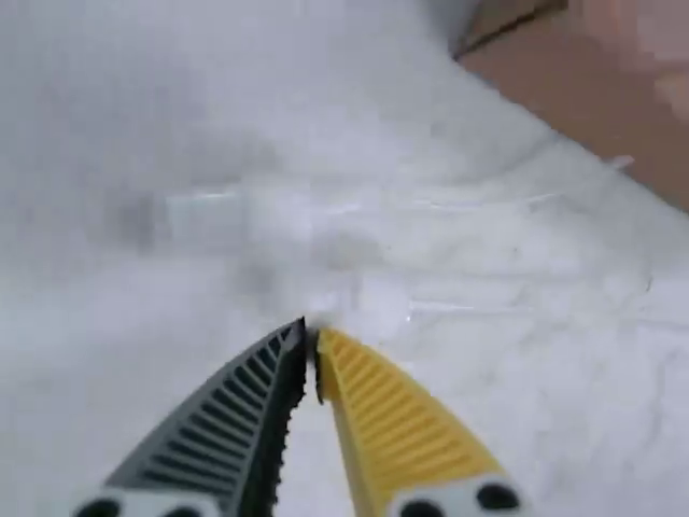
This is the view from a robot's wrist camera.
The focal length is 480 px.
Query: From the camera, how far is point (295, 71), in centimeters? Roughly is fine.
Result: About 15 cm.
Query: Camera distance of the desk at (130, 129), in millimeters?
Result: About 144 mm.
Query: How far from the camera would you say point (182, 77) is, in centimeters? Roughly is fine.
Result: About 15 cm.
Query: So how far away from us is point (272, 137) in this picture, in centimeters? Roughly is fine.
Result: About 15 cm.
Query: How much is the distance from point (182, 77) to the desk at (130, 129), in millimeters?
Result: About 22 mm.
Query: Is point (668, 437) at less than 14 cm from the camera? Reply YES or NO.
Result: NO.
